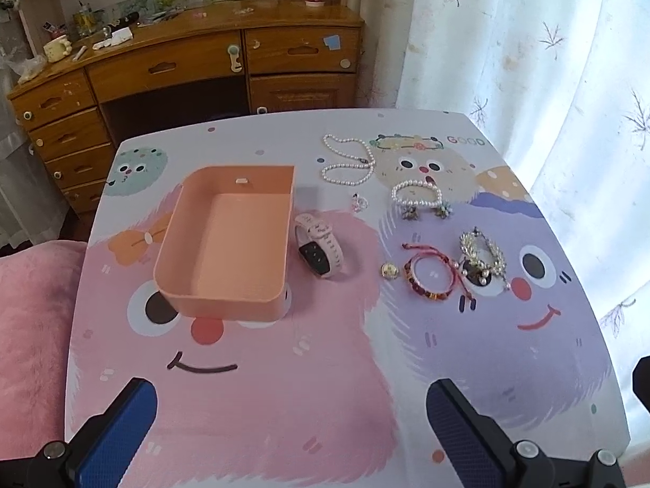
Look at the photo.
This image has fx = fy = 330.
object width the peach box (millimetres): 136
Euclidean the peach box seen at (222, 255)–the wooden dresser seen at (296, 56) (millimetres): 772
